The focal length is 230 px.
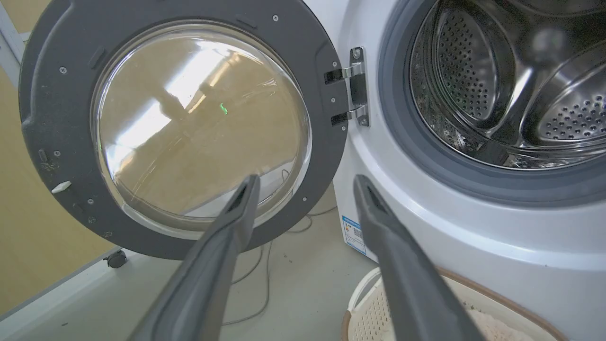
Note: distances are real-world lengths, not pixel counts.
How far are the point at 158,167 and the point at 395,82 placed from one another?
0.387 metres

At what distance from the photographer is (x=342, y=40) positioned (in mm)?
395

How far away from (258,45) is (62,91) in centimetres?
24.7

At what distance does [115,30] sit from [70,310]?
909 mm

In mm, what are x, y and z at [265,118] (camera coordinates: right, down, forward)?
(-56, -77, 352)

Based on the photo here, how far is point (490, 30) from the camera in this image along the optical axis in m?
0.523

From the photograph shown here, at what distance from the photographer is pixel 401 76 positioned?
38.4 centimetres

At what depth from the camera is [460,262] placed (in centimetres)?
40.4

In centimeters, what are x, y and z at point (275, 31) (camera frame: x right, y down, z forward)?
(-3.7, -19.4, 32.2)

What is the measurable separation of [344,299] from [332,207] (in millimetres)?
371

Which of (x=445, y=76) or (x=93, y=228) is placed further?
(x=445, y=76)

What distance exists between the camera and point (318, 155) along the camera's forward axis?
41.9cm

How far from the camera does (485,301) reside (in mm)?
376

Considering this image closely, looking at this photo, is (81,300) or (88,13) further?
(81,300)

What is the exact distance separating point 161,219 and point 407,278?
0.357m

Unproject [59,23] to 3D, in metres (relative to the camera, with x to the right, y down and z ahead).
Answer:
(-0.275, -0.165, 0.243)

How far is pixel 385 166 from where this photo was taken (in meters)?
0.463

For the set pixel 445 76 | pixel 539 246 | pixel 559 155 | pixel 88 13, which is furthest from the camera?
pixel 445 76

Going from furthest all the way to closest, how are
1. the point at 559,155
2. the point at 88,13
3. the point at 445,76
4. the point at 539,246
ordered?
the point at 445,76 > the point at 559,155 > the point at 539,246 > the point at 88,13

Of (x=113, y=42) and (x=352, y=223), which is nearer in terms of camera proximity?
(x=113, y=42)

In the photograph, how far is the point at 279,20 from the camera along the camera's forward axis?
31.9 cm

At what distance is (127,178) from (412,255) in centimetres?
37.1

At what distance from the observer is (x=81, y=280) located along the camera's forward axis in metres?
0.811
